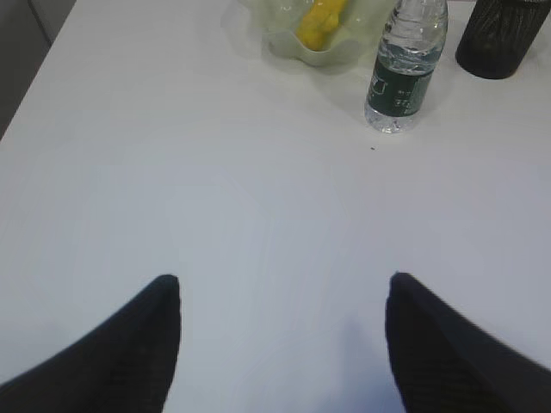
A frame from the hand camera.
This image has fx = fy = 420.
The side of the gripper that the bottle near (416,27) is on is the right.
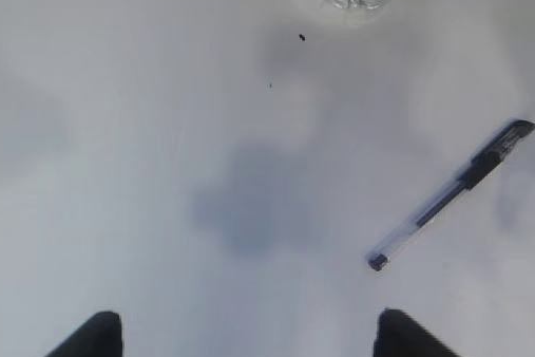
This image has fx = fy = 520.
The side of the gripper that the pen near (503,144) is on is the right.
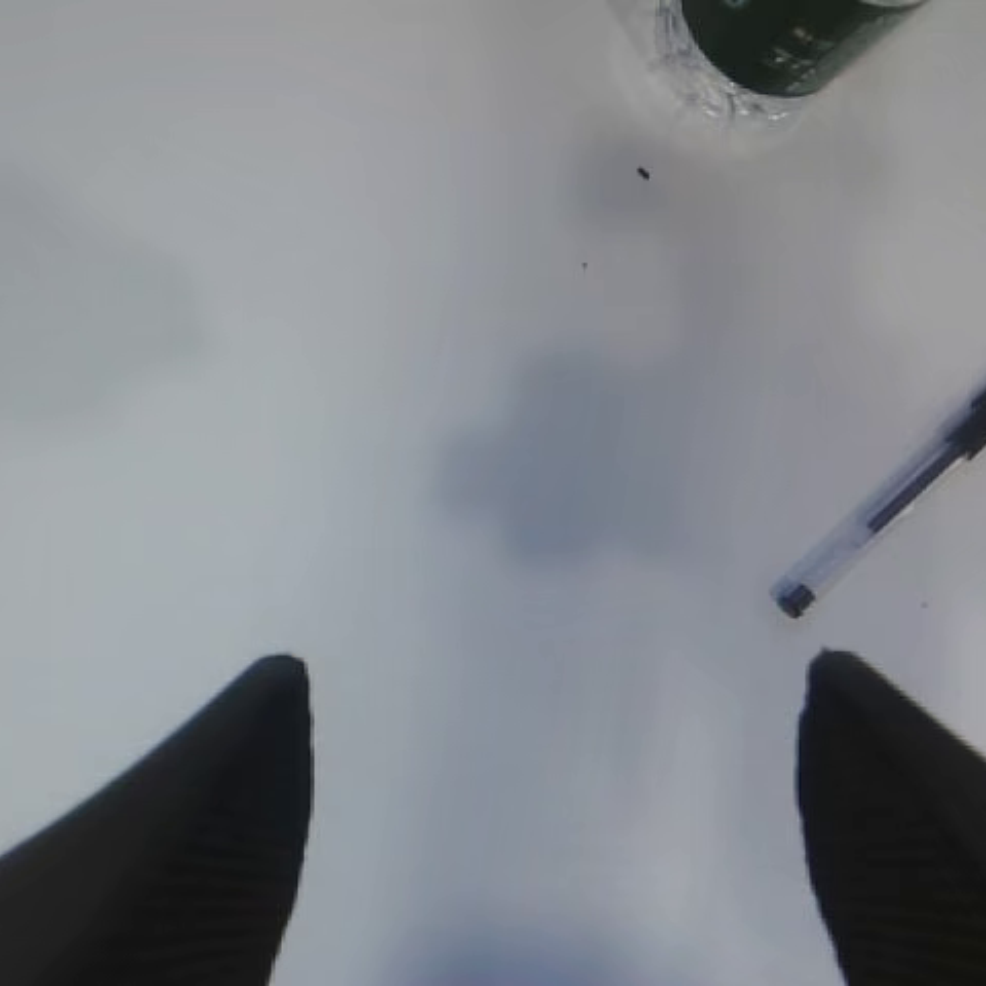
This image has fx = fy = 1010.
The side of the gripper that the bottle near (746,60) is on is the right.
